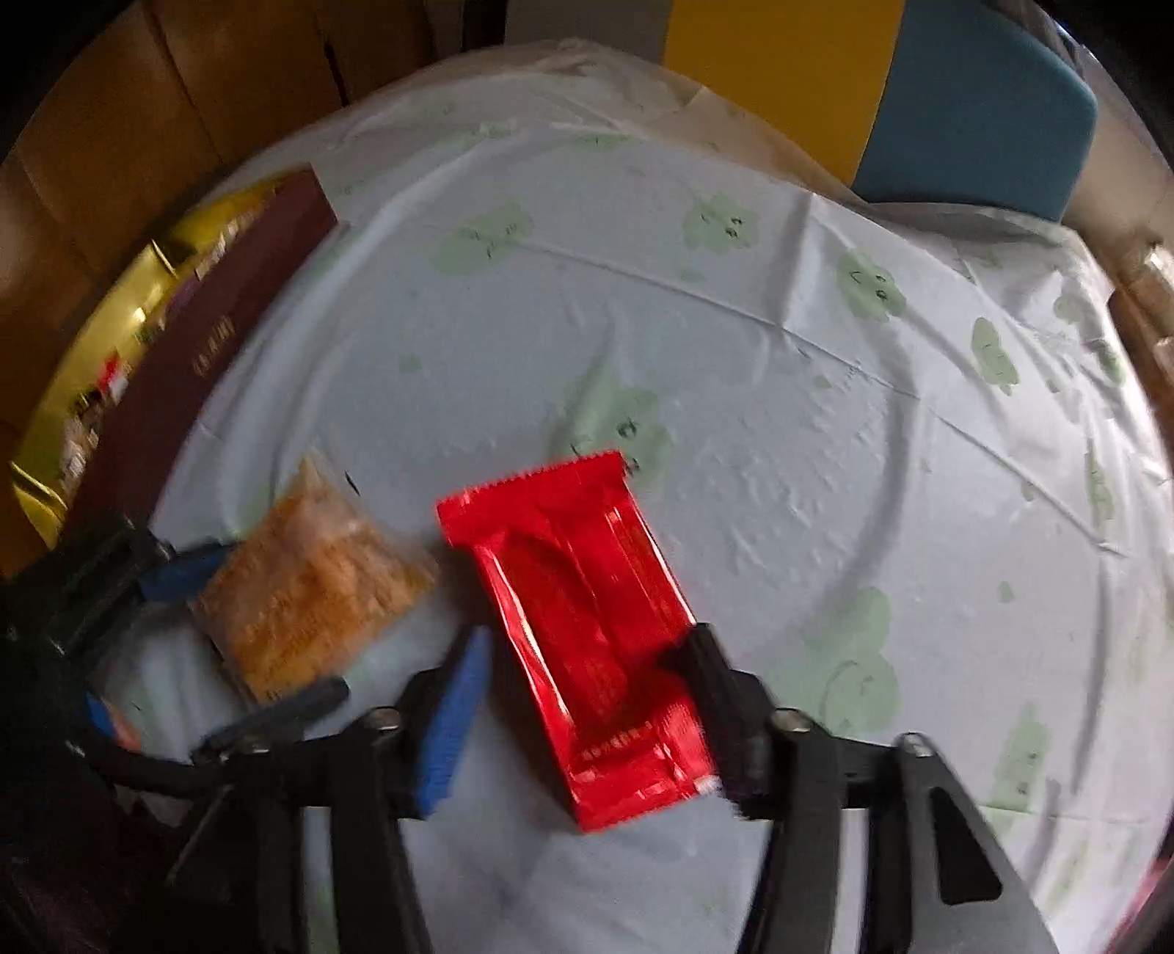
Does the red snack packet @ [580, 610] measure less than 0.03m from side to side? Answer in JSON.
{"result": false}
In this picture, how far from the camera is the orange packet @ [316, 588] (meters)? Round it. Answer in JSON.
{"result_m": 0.12}
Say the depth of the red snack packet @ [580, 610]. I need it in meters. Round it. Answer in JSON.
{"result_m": 0.12}
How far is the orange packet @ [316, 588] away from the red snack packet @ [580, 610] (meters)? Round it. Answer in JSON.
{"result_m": 0.08}
